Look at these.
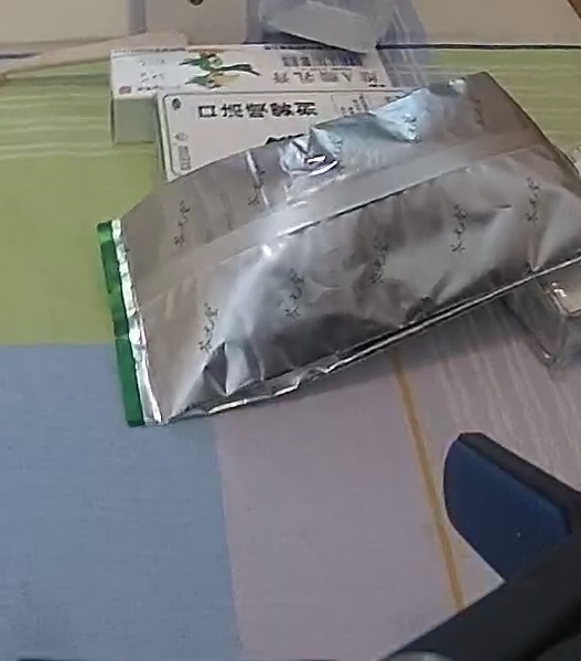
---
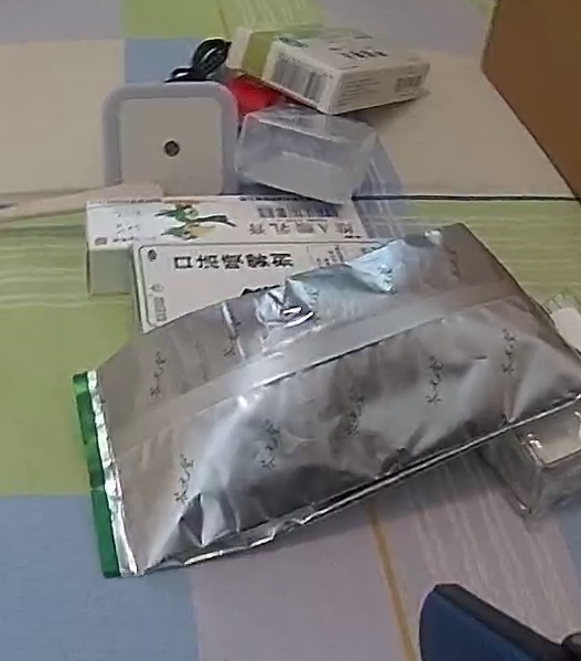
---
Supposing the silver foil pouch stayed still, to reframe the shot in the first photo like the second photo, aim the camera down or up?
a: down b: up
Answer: b
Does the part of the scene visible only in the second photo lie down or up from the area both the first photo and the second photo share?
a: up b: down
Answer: a
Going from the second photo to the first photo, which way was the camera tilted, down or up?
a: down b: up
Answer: a
